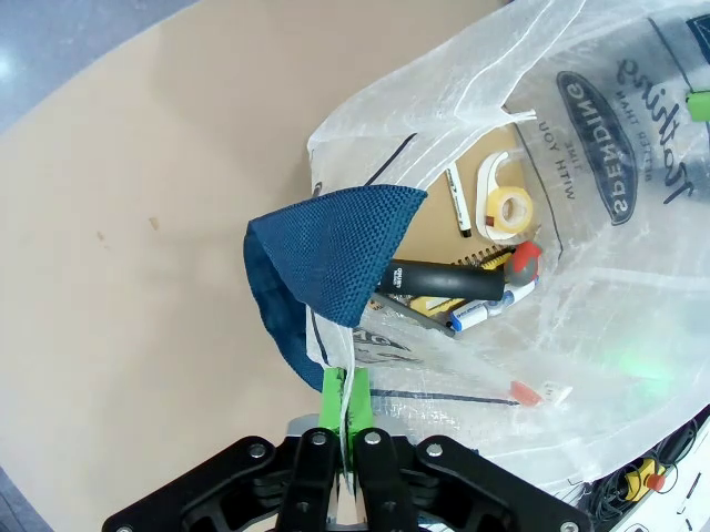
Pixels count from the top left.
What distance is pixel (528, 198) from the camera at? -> Maybe 395 mm.
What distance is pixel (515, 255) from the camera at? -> Maybe 399 mm.
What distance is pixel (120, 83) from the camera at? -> Maybe 318 mm.
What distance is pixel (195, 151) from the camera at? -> Maybe 341 mm.
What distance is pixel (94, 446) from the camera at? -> Maybe 339 mm.
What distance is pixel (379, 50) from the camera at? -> Maybe 366 mm.
